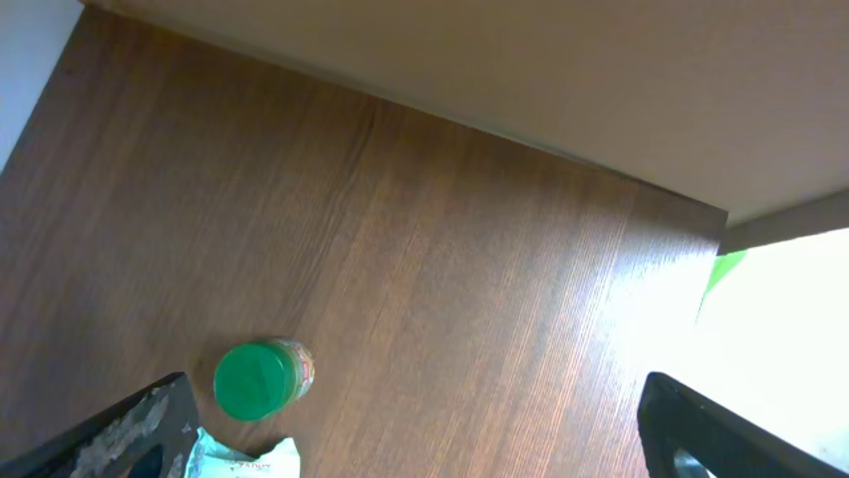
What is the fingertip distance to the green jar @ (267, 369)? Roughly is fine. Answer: Around 32cm to the green jar @ (267, 369).
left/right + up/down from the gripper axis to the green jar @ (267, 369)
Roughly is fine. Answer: The gripper should go 13cm to the left and 19cm down.
